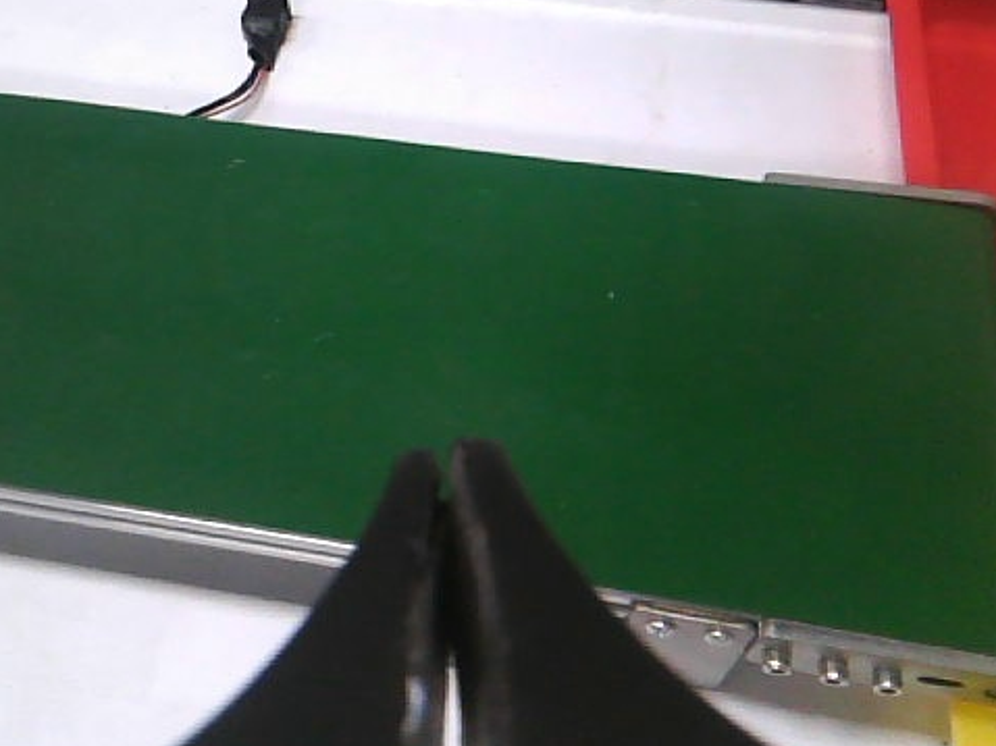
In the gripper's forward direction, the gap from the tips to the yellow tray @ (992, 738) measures 12.7 cm.
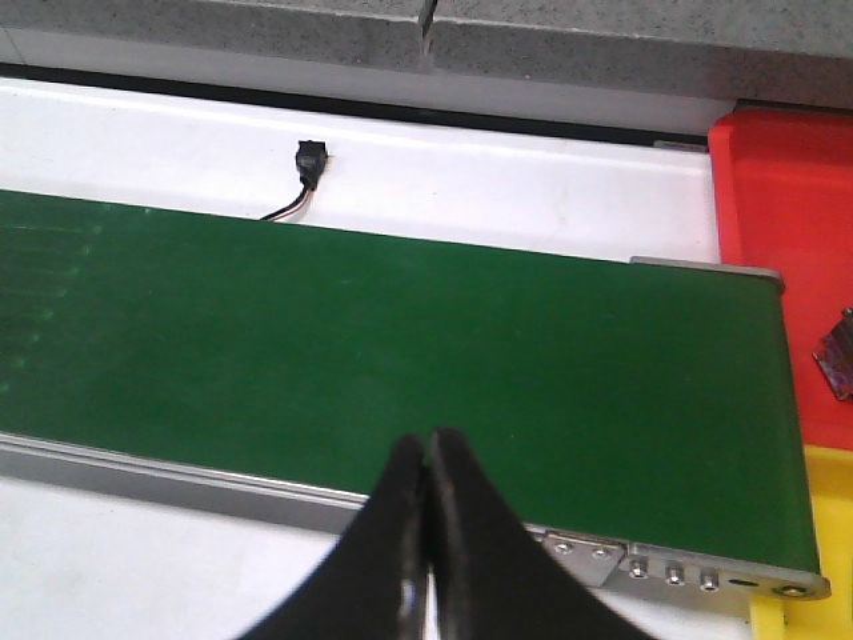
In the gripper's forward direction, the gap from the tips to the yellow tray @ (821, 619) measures 14.7 cm.
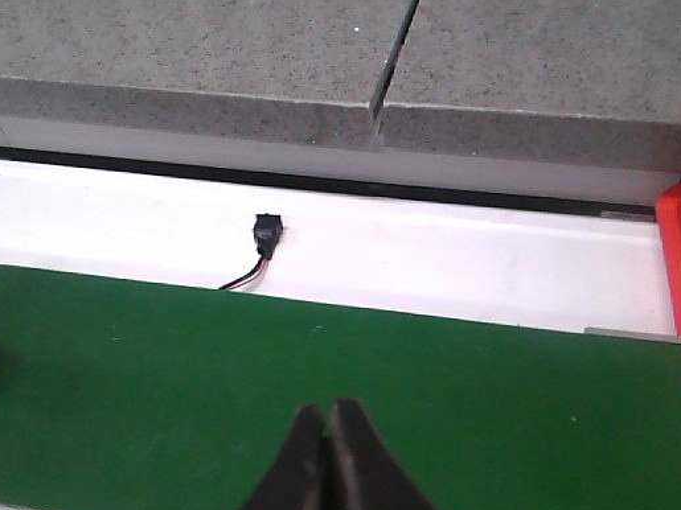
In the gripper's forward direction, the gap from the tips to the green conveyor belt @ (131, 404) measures 20.1 cm.
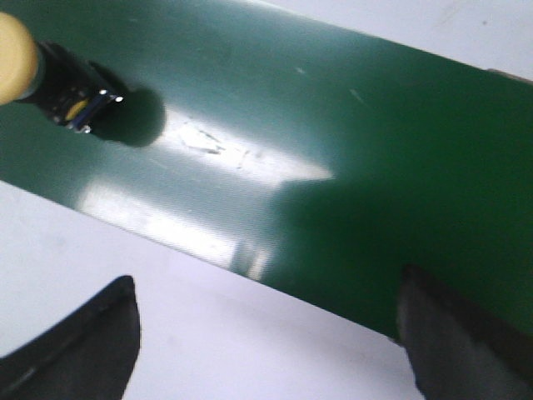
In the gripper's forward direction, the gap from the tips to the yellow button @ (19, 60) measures 6.9 cm.
